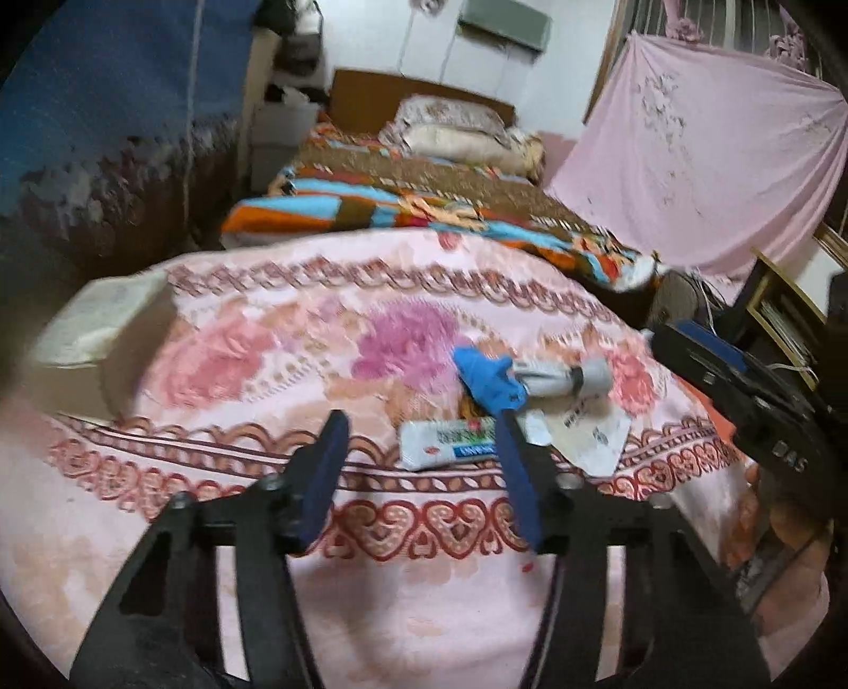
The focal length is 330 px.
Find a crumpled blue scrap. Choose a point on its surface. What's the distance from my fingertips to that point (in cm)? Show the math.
Where the fingertips would meet: at (417, 422), depth ≈ 13.1 cm
Crumpled blue scrap: at (491, 379), depth ≈ 15.7 cm
Forward = object depth - fingertip depth = 15.7 - 13.1 = 2.6 cm
Right of the fingertips ≈ 3.6 cm
Down from the fingertips ≈ -1.4 cm
Straight-line distance = sqrt(forward^2 + right^2 + down^2) = sqrt(2.6^2 + 3.6^2 + (-1.4)^2) = 4.7 cm
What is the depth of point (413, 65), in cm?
177.3
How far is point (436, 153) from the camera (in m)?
1.674
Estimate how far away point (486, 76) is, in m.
1.880
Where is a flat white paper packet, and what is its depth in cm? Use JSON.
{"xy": [594, 430], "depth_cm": 16.9}
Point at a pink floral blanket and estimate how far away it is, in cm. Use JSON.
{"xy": [265, 345], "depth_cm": 17.7}
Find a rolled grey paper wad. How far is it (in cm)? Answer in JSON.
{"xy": [562, 377], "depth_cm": 16.4}
